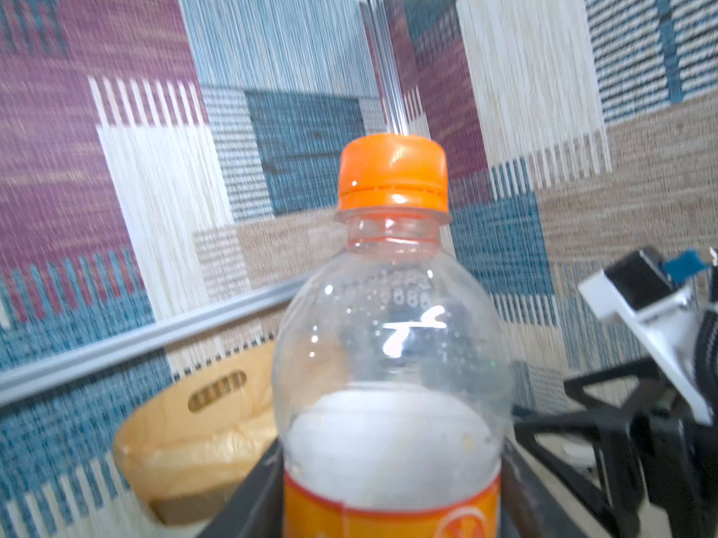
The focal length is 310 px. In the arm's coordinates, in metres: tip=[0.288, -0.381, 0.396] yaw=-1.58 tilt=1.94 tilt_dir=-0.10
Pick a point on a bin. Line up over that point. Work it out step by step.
Bin: pixel (195, 441)
Going straight down, the gripper lands at: (387, 432)
Gap right in the image ≈ -0.196 m
Gap up in the image ≈ 0.175 m, ignoring height (the point only appears below the landing spot because of the viewpoint)
Image right, in the arm's axes = (cos(yaw), sin(yaw)) = (cos(-1.58), sin(-1.58)) = (-0.009, -1.000)
Image up, in the arm's axes = (-sin(yaw), cos(yaw)) = (1.000, -0.009)
Move = gap right × image right + gap up × image up = -0.196 × (-0.009, -1.000) + 0.175 × (1.000, -0.009) = (0.177, 0.194) m
New position = tip + move = (0.288, -0.381) + (0.177, 0.194) = (0.465, -0.187) m
Length of the move = √(0.177² + 0.194²) = 0.263 m
Already lined up (within 0.02 m)? 0.263 ≥ 0.02, so no
